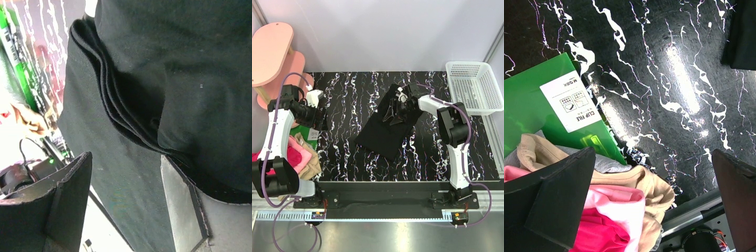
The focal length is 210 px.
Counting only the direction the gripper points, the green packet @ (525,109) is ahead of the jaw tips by 10.9 centimeters.
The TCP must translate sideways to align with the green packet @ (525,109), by 17.3 centimeters to the left.
